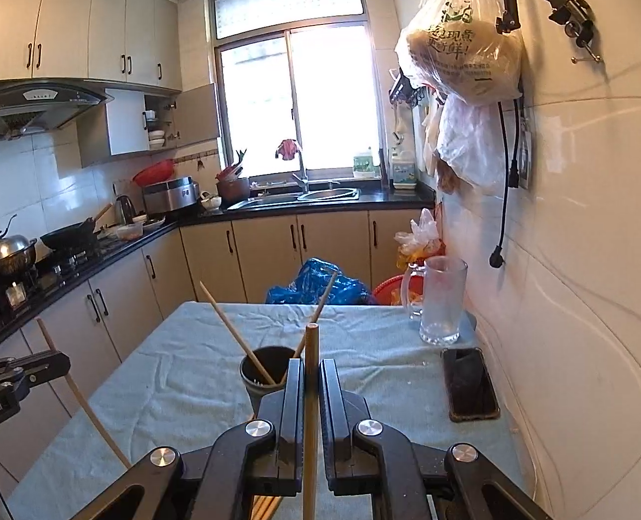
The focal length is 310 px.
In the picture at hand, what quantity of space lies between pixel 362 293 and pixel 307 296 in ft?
0.71

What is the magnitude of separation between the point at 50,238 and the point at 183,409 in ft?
4.25

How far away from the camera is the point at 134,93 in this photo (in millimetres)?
1466

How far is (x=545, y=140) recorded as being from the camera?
412 millimetres

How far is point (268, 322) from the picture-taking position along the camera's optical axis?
653 mm

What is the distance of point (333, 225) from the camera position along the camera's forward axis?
1.56m

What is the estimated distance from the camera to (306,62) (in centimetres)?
184.2

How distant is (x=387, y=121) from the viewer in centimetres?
181.6

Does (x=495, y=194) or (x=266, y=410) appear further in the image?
(x=495, y=194)

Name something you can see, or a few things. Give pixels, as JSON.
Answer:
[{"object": "dark cup", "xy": [256, 378]}]

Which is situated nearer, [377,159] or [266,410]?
[266,410]

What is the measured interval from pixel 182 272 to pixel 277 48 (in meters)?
1.72

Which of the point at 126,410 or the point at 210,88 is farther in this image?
the point at 210,88

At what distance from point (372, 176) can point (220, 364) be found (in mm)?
1737

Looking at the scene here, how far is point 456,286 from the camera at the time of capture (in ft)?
1.61

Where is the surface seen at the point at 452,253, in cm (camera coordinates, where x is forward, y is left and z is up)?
(115.9, -53.5, 3.5)

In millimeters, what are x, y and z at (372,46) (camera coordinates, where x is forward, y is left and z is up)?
(1664, -357, 1436)

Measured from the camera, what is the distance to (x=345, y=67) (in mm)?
1827
